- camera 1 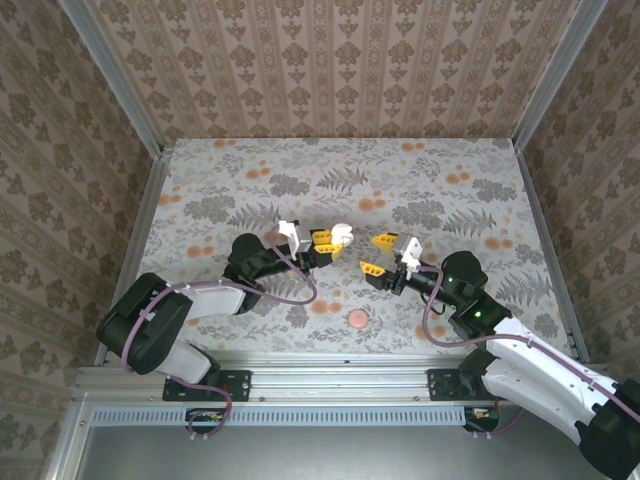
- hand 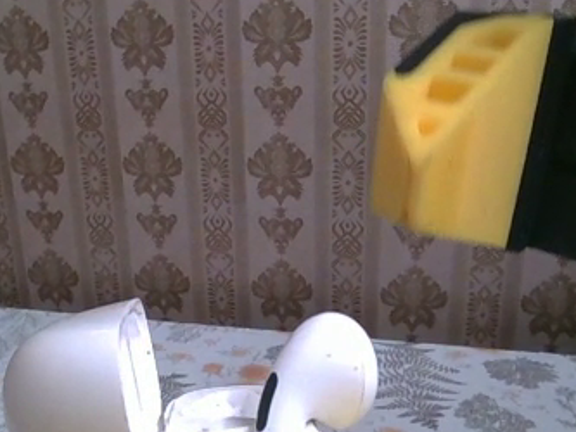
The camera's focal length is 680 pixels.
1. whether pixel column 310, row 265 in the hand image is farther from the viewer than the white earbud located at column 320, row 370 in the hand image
Yes.
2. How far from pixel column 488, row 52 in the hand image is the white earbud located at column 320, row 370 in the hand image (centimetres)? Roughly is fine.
10cm.
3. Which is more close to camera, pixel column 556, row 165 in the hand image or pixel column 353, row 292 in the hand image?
Pixel column 556, row 165 in the hand image.
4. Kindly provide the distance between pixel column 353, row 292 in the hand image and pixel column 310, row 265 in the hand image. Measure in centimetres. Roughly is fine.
5cm.
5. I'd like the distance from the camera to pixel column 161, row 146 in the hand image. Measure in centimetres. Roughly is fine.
73cm.
